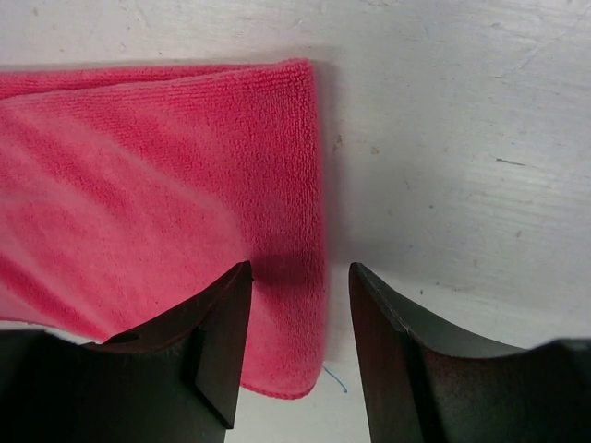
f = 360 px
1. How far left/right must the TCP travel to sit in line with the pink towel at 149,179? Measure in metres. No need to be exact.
My estimate is 0.07 m to the left.
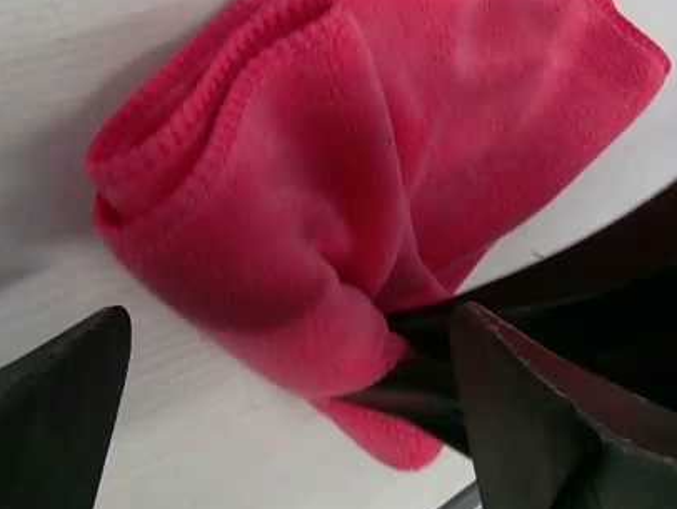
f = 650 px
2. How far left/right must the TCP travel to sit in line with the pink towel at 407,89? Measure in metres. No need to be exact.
My estimate is 0.03 m to the right.
